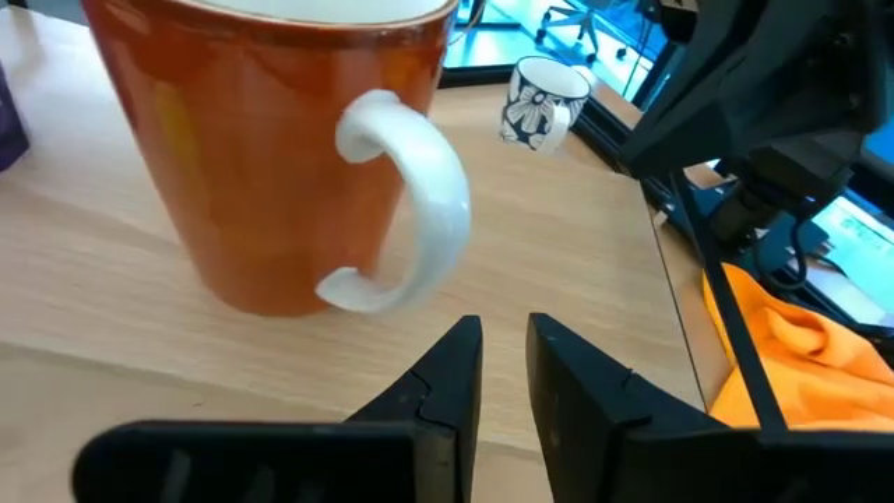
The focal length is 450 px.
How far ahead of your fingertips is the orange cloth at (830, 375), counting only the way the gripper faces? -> 23.4 cm
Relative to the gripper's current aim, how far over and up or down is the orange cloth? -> 31.7 cm right, 17.3 cm down
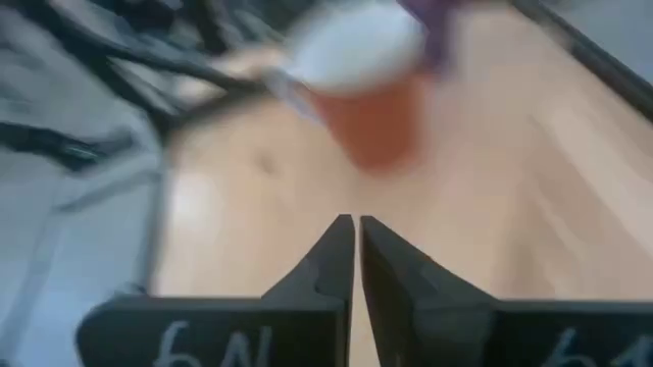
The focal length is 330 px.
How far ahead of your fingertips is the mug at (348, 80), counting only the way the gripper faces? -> 15.2 cm
